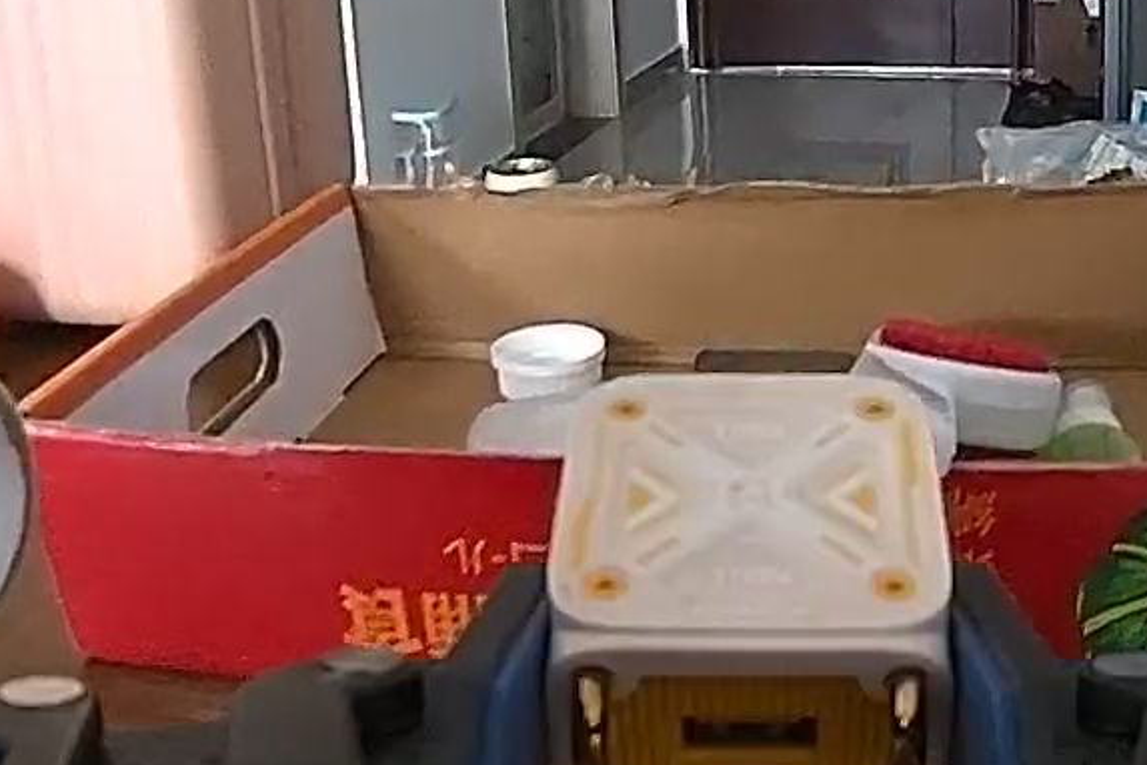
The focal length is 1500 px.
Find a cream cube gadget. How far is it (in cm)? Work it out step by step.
Pixel: (749, 575)
Opposite edges: (553, 610), (945, 610)
Apparent size = 945 − 553 = 392 px
Real size ≈ 3.4 cm
Distance = focal length × real size / apparent size = 1500 × 3.4 / 392 = 13.0 cm
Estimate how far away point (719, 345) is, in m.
0.55
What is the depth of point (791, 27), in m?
4.92
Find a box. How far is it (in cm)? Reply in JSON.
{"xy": [261, 485], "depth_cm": 32.7}
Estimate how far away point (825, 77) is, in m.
4.82
